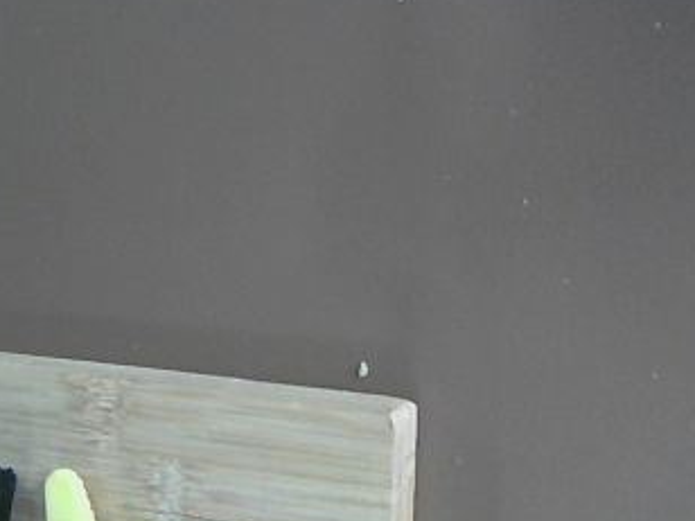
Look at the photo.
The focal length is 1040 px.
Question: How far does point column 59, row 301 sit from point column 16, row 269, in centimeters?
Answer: roughly 1.8 cm

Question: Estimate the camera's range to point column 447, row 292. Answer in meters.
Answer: roughly 0.271 m

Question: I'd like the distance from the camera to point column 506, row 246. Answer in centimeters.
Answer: roughly 26.4 cm

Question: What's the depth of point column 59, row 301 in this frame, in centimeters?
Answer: roughly 31.6 cm

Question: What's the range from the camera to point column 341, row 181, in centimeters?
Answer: roughly 28.0 cm

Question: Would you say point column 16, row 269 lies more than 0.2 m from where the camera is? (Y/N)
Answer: Y

